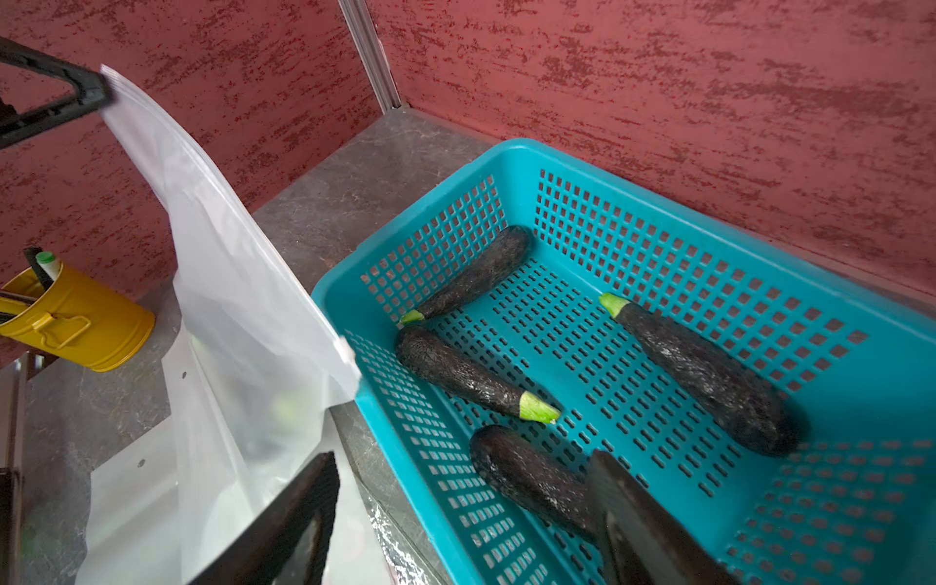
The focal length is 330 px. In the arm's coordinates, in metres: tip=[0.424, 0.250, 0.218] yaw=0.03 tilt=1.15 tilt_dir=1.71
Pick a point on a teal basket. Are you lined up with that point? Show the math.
Teal basket: at (827, 515)
Spot straight below the gripper: (519, 531)
Offset right in the picture: about 0.164 m
Offset up in the picture: about 0.003 m
Picture right, in the arm's axes = (cos(yaw), sin(yaw)) = (cos(0.03), sin(0.03)) = (1.000, 0.030)
Picture up, in the arm's axes = (-sin(yaw), cos(yaw)) = (-0.030, 1.000)
Move = offset right * picture right + offset up * picture up = 0.164 * (1.000, 0.030) + 0.003 * (-0.030, 1.000) = (0.164, 0.008) m
Target = tip + move = (0.424, 0.250) + (0.164, 0.008) = (0.588, 0.258) m
Length of the move = sqrt(0.164^2 + 0.008^2) = 0.164 m
Lined up (within 0.02 m)? 0.164 >= 0.02, so no
